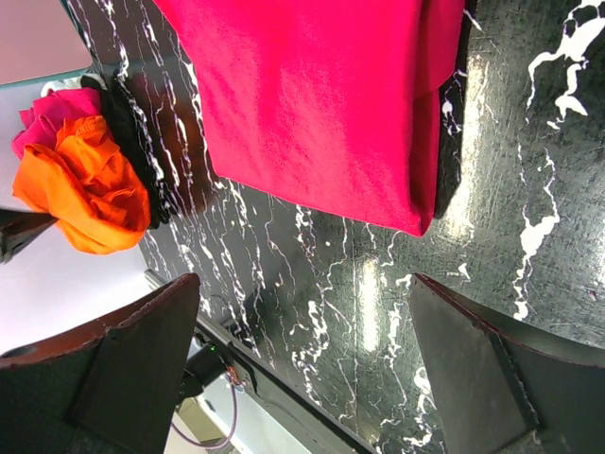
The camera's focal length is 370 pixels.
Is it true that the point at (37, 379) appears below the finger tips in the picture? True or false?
true
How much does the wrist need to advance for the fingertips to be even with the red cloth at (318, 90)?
119mm
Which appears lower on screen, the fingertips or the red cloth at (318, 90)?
the fingertips
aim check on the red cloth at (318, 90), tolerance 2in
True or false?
true
